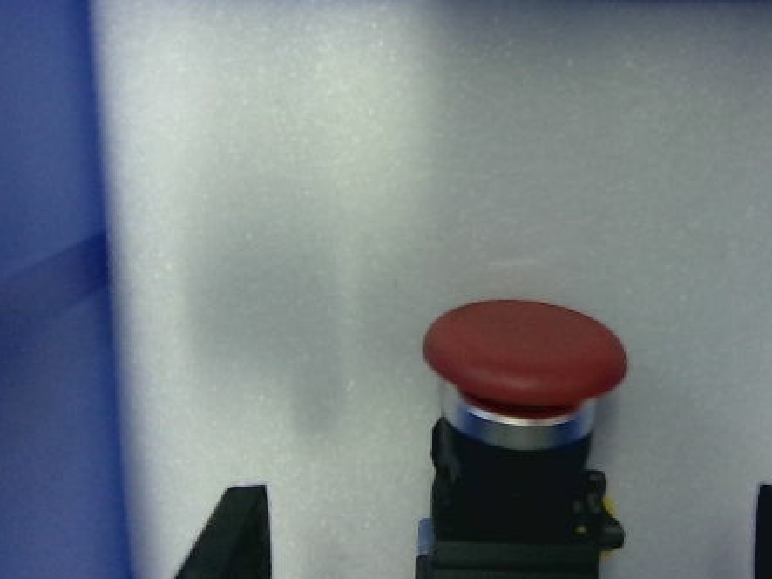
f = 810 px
For alignment with the red button seen at 513,353, what lateral step should the arm take, in inches?
Answer:
0.1 inches to the left
